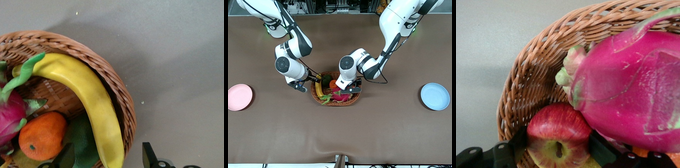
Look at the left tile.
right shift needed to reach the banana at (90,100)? No.
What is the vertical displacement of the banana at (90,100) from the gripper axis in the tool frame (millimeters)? Up 48 millimetres.
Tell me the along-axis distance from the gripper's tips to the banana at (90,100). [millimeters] 29 millimetres.
